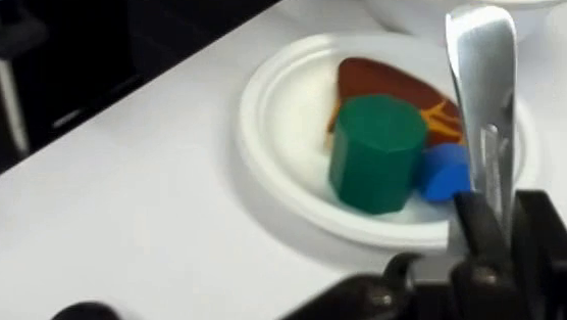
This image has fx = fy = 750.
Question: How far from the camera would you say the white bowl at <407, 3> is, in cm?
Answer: 39.2 cm

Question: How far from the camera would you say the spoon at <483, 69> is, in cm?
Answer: 17.7 cm

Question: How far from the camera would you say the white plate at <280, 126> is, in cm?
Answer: 36.9 cm

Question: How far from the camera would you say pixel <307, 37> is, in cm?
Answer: 40.2 cm

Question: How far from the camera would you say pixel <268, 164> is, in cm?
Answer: 33.7 cm

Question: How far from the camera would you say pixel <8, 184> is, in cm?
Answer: 33.4 cm

